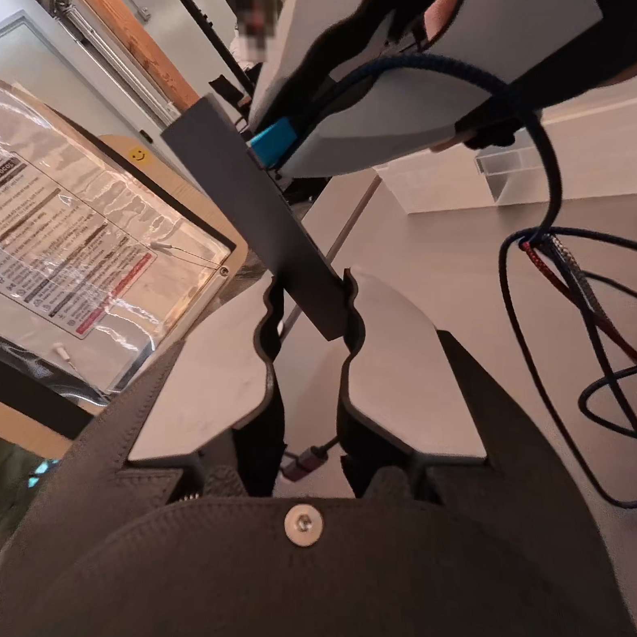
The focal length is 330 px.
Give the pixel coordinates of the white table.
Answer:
(451,288)

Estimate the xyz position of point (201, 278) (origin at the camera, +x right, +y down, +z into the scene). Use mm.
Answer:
(-151, -54, 415)

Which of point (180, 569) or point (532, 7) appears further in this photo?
point (532, 7)

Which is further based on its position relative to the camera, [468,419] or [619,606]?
[468,419]

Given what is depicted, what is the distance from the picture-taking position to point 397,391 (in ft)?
0.256

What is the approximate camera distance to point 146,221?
0.396 m

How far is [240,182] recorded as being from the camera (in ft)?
0.353

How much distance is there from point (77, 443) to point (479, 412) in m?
0.084

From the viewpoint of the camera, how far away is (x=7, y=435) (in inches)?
12.86

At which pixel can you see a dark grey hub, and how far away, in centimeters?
(245, 203), 11.2 centimeters

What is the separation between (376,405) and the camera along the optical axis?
74mm

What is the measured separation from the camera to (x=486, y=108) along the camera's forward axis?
88mm

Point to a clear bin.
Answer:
(515,170)

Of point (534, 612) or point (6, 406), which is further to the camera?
point (6, 406)

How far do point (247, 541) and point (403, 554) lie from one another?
0.075 feet

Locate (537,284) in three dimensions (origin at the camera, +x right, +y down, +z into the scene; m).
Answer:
(0.212, -0.035, 0.318)

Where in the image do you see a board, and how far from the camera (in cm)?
(51, 245), 35.0 cm

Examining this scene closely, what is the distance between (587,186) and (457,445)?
0.394m

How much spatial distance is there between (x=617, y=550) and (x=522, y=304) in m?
0.188

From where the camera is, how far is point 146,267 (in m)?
0.391

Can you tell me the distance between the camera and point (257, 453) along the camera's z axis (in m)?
0.075
